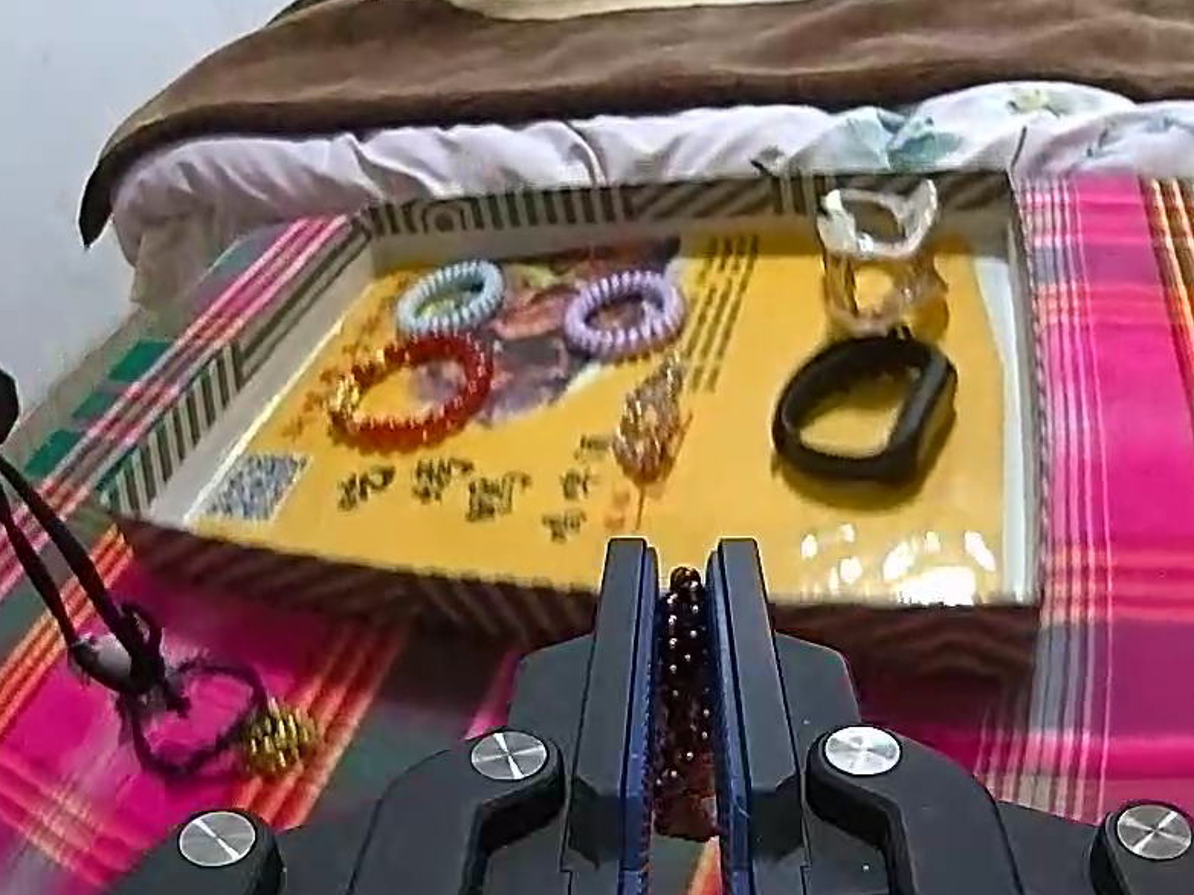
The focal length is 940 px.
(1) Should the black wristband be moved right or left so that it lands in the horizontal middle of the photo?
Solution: left
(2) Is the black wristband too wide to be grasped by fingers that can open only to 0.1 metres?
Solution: no
